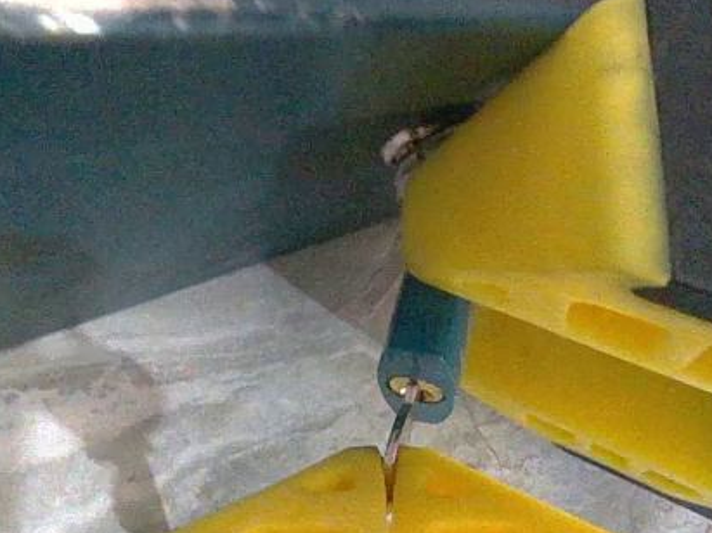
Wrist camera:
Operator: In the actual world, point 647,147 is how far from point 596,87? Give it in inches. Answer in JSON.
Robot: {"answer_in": 0.3}
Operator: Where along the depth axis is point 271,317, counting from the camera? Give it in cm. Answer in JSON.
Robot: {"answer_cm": 12.6}
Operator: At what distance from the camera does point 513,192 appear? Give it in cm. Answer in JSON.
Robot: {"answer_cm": 7.3}
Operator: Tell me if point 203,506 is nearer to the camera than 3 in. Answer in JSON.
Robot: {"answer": false}
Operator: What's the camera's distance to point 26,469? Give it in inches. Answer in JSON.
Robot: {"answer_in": 3.6}
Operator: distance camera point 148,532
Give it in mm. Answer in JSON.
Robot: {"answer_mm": 98}
